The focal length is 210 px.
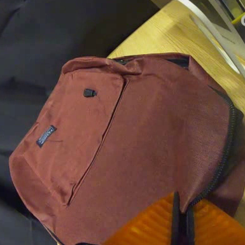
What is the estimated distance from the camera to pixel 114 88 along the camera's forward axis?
278mm

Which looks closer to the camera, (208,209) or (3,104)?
(208,209)

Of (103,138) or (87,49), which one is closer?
(103,138)

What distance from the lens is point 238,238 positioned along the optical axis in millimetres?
72

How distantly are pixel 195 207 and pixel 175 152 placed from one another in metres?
0.066

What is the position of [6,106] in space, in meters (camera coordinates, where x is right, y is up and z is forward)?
(-0.383, 0.052, 0.584)

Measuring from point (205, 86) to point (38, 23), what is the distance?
491 millimetres

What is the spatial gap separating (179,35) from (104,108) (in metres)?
0.277

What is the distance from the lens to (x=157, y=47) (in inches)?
17.41

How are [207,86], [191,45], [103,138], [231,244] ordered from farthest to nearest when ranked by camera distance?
1. [191,45]
2. [103,138]
3. [207,86]
4. [231,244]

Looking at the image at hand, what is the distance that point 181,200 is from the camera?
124 mm

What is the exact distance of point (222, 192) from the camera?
147 millimetres

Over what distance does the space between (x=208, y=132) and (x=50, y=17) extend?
0.508 metres

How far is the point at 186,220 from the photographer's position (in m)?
0.101

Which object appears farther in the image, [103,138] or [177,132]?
[103,138]

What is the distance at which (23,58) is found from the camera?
1.729 feet

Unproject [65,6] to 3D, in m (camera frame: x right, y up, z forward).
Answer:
(-0.165, 0.322, 0.424)

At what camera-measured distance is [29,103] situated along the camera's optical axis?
0.628 metres

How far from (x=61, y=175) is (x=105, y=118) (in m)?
0.122

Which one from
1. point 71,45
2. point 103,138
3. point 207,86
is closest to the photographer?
point 207,86

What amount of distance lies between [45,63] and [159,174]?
1.756ft

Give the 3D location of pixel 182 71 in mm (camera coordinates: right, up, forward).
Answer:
(59, 58, 191)

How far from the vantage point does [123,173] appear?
0.210m
